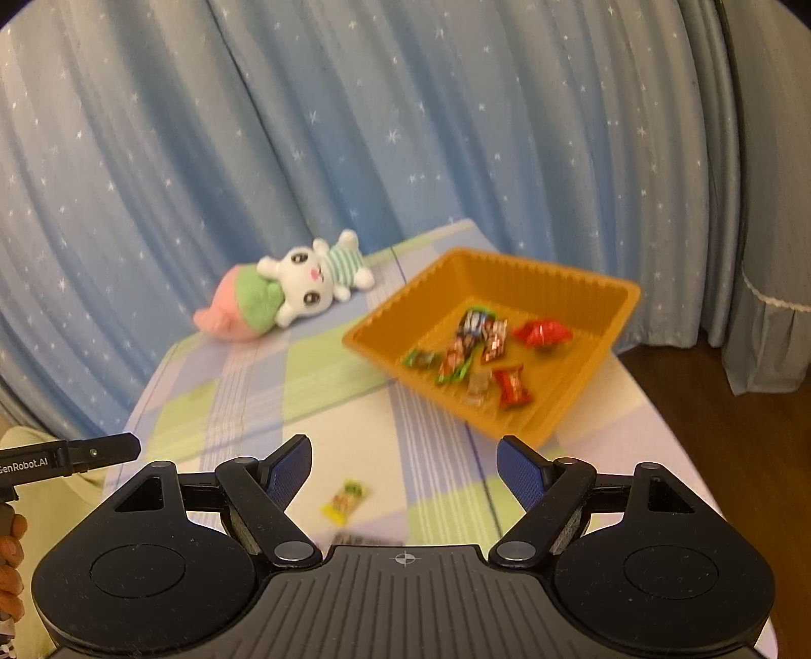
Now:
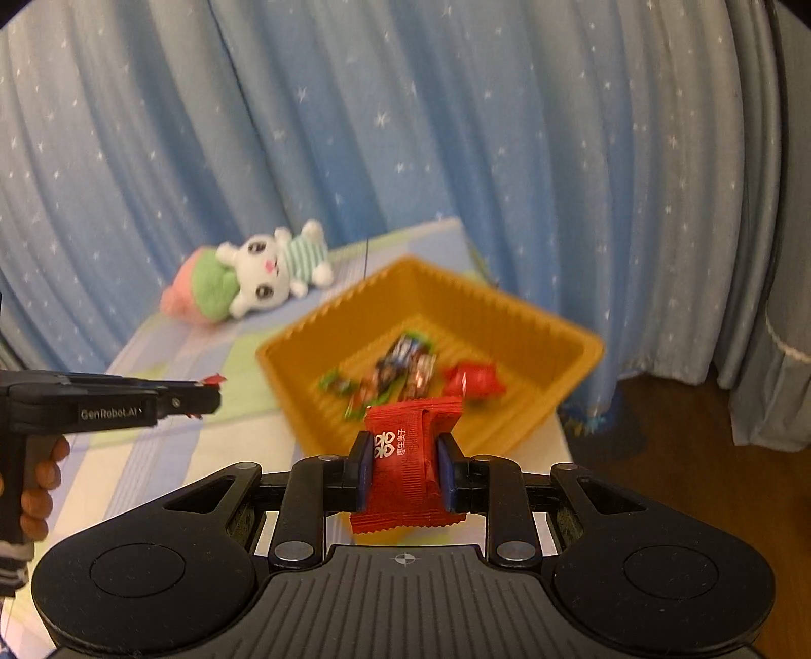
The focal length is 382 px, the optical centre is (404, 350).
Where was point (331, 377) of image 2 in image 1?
[415, 353]
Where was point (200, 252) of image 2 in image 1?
[238, 269]
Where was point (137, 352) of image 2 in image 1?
[170, 378]
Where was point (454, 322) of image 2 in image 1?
[509, 295]
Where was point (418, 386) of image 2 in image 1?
[497, 346]
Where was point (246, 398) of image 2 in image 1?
[321, 391]
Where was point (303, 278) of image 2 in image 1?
[346, 283]
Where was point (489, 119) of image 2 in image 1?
[484, 129]
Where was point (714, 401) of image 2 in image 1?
[708, 360]
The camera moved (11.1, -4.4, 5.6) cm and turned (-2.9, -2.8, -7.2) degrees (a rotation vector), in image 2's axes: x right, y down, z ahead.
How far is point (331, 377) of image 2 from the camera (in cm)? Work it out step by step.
Same point in image 1: (415, 353)
Lens distortion: small
Corrected for the turn = (415, 353) rotated by (2.9, 2.8, 7.2) degrees = (434, 336)
Shift in x = 434 - 331 = 103 px
Pixels from centre = 434 - 404 = 30 px
Depth = (focal length * move right - pixels from centre * move ahead) / shift = (382 * 11.1 - 30 * 5.6) / 103 = (4240.2 - 168) / 103 = 4072.2 / 103 = 39.5 cm
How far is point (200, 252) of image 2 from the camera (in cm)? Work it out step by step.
Same point in image 1: (238, 269)
Lens distortion: too large to triangulate
Depth ≈ 59.1 cm
